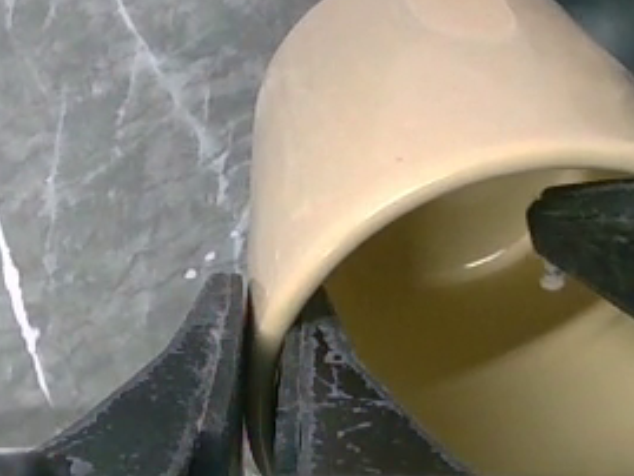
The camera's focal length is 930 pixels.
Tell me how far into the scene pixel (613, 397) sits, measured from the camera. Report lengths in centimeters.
17.2 centimeters.

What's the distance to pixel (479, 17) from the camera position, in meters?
0.155 meters.

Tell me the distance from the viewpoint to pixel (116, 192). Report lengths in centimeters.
38.0 centimeters.

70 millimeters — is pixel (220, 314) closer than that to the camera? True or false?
False.

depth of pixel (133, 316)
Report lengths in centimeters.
37.6 centimeters.

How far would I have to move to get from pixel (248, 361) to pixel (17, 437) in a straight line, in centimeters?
29.4 centimeters.

